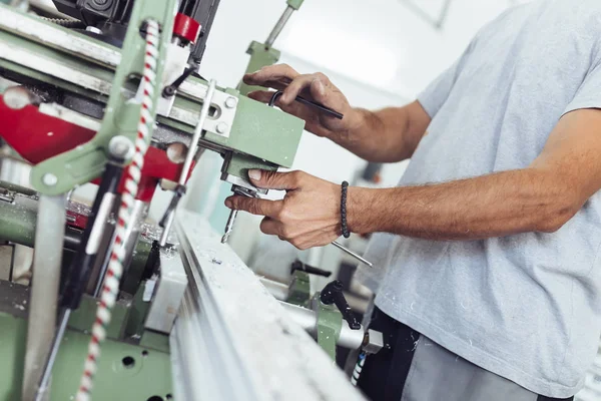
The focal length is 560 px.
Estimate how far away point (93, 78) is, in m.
0.575
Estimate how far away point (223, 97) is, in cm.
59.6
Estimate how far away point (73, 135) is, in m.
0.562
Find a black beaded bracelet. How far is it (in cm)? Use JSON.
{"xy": [344, 210], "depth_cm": 68.9}
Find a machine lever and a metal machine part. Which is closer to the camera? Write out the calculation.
Machine lever: at (339, 302), depth ≈ 73.9 cm
Metal machine part: at (186, 164), depth ≈ 56.2 cm
Comparison: 56.2 < 73.9
Closer to the camera: metal machine part
